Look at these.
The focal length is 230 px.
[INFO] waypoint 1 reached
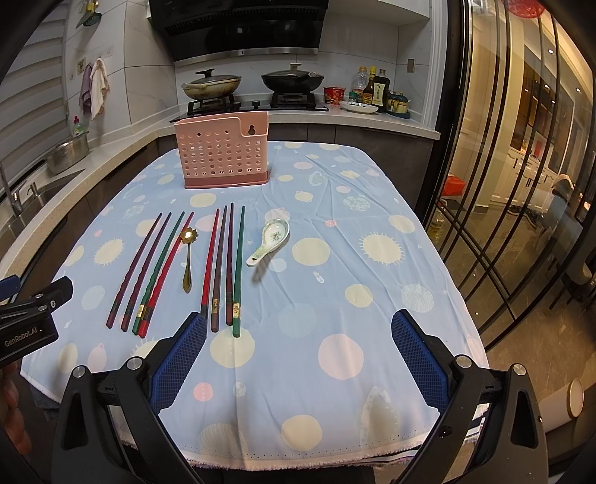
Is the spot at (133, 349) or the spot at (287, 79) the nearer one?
The spot at (133, 349)
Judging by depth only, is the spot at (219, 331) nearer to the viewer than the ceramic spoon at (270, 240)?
Yep
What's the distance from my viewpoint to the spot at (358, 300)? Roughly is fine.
10 inches
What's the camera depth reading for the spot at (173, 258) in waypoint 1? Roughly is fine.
11 inches
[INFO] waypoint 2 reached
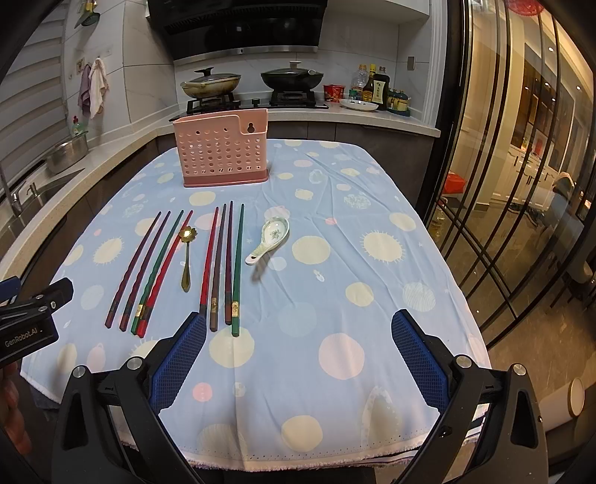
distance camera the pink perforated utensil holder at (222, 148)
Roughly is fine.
15 inches
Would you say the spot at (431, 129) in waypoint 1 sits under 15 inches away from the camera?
Nope
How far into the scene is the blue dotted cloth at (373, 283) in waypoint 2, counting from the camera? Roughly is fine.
11 inches
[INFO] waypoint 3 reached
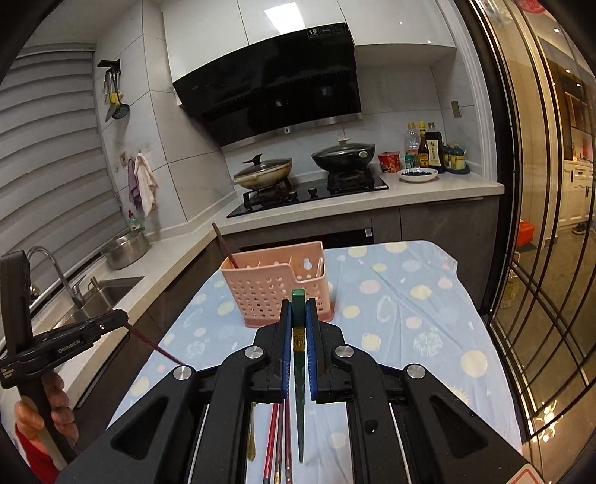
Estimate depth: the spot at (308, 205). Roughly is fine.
37 inches
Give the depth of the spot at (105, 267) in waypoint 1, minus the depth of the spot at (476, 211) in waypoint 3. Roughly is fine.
-20 inches
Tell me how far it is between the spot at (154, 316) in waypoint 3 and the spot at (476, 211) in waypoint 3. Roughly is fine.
50 inches
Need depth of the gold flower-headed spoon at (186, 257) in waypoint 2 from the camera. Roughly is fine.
11 inches
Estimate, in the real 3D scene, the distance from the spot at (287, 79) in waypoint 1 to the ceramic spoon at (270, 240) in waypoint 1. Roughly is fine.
38 inches
